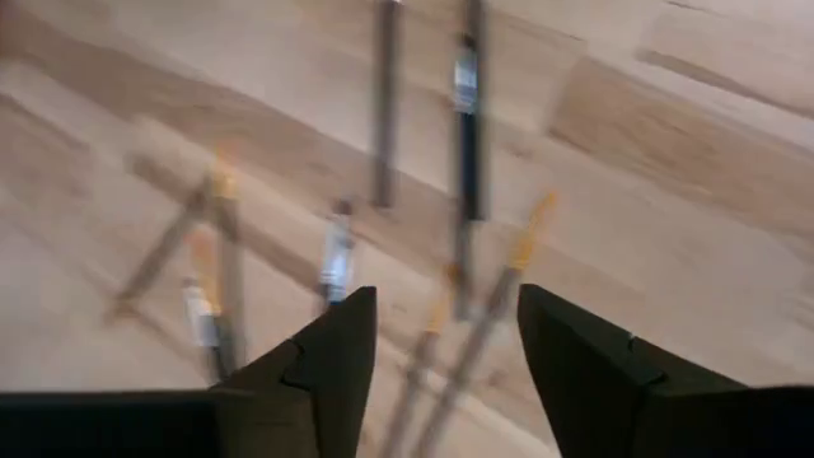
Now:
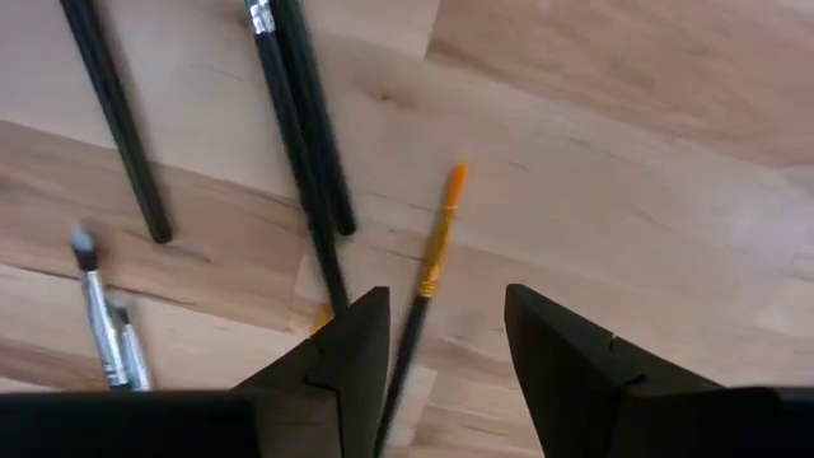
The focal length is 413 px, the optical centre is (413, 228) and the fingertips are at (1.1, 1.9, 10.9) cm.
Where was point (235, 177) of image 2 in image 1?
[432, 182]
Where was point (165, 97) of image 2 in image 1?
[406, 137]
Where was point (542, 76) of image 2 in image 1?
[608, 153]
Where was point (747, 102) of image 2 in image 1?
[748, 187]
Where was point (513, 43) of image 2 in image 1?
[594, 135]
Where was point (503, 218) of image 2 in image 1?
[571, 231]
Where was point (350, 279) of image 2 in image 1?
[473, 250]
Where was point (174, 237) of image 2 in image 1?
[390, 207]
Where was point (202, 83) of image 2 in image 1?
[425, 133]
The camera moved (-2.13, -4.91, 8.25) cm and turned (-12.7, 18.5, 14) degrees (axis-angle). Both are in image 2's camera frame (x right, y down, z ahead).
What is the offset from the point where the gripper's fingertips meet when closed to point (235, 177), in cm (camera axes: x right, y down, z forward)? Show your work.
Same point in image 1: (432, 182)
Lens distortion: small
Without the rotation = (432, 182) rotated by (12.7, -18.5, -14) degrees = (269, 95)
Shift in y = 95 - 177 = -82 px
Pixels from centre = 95 - 228 = -133 px
Depth = (focal length * move down - pixels from centre * move ahead) / shift = (413 * (-4.91) - (-133) * 8.25) / (-82) = (-2027.83 - (-1097.25)) / (-82) = -930.58 / (-82) = 11.3 cm
Right of the camera = (x - centre x) * depth / focal length = (235 - 413) * 11.3 / 413 = -4.9 cm
Down from the camera = (y - centre y) * depth / focal length = (177 - 228) * 11.3 / 413 = -1.4 cm
Offset = (right, down, depth) - fingertips = (-4.9, -1.4, 11.3) - (1.1, 1.9, 10.9) = (-6.0, -3.3, 0.4) cm
Would the fingertips close on that exact spot? no
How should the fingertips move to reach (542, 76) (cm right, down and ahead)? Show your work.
Same point in image 1: (608, 153)
Lens distortion: small
Without the rotation = (608, 153) rotated by (12.7, -18.5, -14) degrees = (437, 34)
Shift in x = 437 - 542 = -105 px
Pixels from centre = 437 - 413 = 24 px
Depth = (focal length * move right - pixels from centre * move ahead) / shift = (413 * (-2.13) - 24 * 8.25) / (-105) = (-879.69 - 198) / (-105) = -1077.69 / (-105) = 10.3 cm
Right of the camera = (x - centre x) * depth / focal length = (542 - 413) * 10.3 / 413 = 3.2 cm
Down from the camera = (y - centre y) * depth / focal length = (76 - 228) * 10.3 / 413 = -3.8 cm
Offset = (right, down, depth) - fingertips = (3.2, -3.8, 10.3) - (1.1, 1.9, 10.9) = (2.1, -5.7, -0.6) cm
Would the fingertips close on that exact spot? no
